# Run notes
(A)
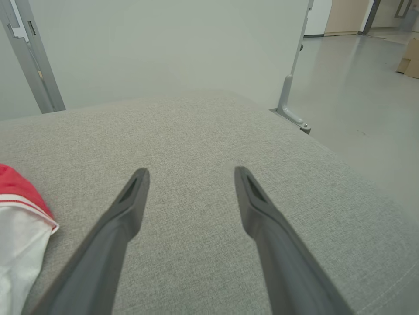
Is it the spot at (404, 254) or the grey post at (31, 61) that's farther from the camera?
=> the grey post at (31, 61)
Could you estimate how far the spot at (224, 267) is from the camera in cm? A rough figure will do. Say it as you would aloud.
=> eighteen centimetres
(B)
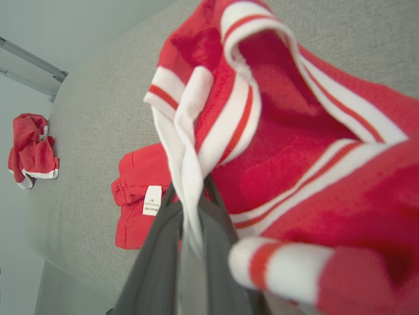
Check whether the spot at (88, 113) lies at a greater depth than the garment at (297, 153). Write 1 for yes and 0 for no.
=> 1
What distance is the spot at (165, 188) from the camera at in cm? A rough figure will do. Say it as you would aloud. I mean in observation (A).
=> twenty-four centimetres
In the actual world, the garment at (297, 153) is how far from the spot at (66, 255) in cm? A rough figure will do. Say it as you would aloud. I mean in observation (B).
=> thirty-eight centimetres
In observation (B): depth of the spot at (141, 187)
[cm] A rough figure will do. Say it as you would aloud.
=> twenty-three centimetres
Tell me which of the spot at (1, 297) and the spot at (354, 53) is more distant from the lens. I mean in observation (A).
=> the spot at (354, 53)
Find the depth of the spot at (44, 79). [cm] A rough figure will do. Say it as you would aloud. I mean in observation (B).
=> ninety-three centimetres
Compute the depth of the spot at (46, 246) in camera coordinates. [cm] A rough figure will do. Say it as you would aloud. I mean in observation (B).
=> thirty-six centimetres
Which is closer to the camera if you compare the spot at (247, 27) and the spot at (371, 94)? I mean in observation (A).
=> the spot at (247, 27)
